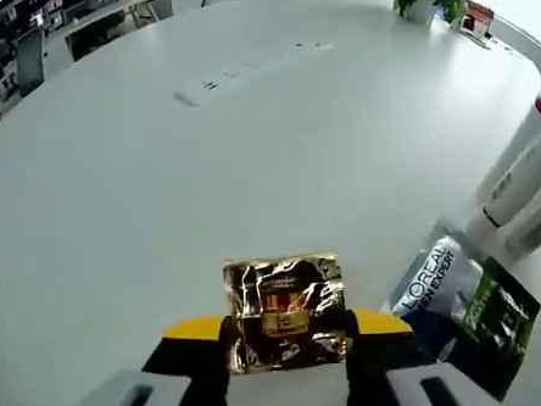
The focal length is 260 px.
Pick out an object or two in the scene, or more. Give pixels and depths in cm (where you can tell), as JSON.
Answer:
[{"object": "white round table", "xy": [184, 185], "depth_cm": 22.8}, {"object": "bottles", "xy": [537, 167]}, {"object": "gold foil sachet", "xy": [285, 311], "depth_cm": 11.4}]

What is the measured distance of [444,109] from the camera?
29.7 cm

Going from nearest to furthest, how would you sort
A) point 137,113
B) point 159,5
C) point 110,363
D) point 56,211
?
1. point 110,363
2. point 56,211
3. point 137,113
4. point 159,5

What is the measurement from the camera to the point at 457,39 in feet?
1.911

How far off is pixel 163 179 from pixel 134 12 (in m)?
3.171

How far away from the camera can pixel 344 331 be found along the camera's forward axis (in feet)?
0.358

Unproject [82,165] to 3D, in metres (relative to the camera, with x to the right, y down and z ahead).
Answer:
(-0.234, -0.045, 0.255)

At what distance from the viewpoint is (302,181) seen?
0.227 meters

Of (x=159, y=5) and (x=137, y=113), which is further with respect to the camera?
(x=159, y=5)

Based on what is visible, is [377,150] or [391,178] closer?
[391,178]

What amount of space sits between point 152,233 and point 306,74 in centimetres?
29.3

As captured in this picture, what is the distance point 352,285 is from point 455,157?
0.204 m

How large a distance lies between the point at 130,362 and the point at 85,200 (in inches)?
6.80

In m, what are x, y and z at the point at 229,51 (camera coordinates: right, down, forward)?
(-0.074, -0.270, 0.401)

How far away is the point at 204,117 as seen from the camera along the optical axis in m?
0.286

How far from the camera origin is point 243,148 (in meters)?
0.252

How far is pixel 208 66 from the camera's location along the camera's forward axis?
36.8cm

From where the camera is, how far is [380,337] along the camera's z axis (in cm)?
8.2
